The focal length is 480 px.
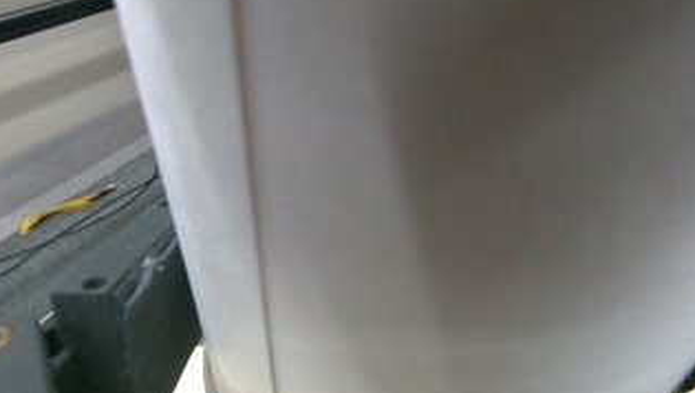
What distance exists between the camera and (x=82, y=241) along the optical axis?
1471 mm

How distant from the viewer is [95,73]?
1587 millimetres

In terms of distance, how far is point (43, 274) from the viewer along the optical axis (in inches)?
53.77

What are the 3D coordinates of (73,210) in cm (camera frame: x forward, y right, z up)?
(156.3, -86.5, -4.4)

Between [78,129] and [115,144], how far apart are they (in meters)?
0.185

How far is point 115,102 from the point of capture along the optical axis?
172.5 centimetres

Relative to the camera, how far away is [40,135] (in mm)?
1512

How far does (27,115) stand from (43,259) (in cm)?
42.2

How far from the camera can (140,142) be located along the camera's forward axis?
1910mm

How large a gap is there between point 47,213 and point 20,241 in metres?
0.120

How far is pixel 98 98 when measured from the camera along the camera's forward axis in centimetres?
164.9

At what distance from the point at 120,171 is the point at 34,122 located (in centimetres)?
32.3

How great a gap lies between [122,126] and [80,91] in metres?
0.258

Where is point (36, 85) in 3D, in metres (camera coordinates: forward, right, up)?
(1.415, -0.897, 0.323)

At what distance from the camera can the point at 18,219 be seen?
1518 mm

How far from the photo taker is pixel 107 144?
1.802 meters

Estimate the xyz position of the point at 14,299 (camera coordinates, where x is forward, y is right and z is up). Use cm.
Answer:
(129.6, -86.4, -26.6)
